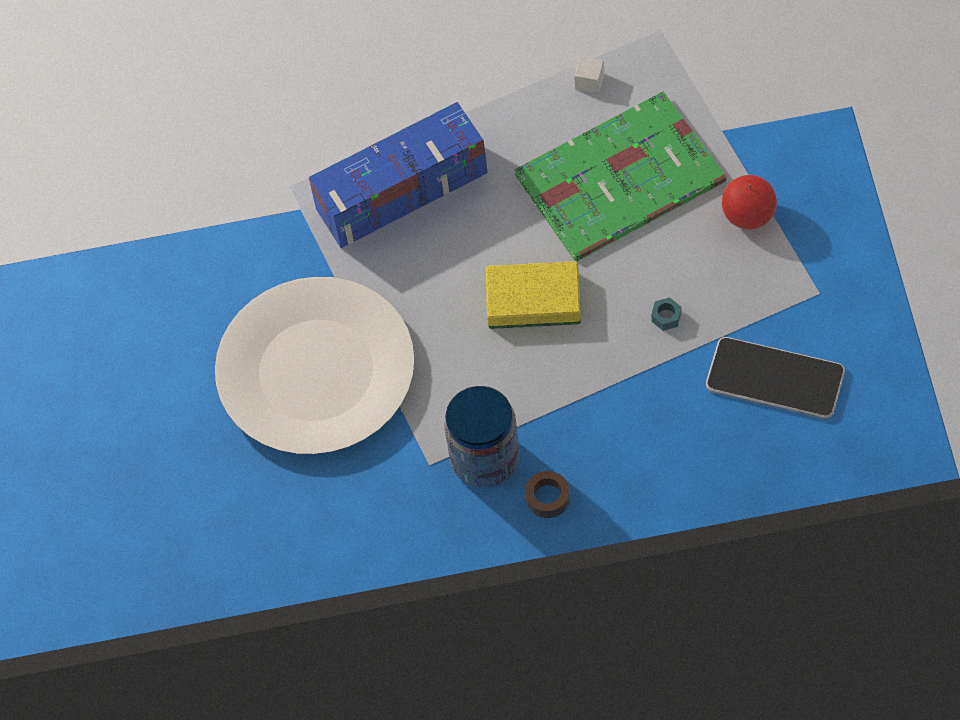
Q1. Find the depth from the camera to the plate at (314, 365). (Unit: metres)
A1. 3.26

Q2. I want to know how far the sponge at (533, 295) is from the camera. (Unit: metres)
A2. 3.25

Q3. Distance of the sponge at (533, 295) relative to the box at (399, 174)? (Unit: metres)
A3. 0.22

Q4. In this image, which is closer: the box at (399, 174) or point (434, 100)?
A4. box at (399, 174)

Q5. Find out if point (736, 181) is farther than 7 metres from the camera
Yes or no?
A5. No.

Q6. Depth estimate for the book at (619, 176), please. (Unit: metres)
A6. 3.34

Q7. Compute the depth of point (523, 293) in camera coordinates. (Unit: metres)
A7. 3.26

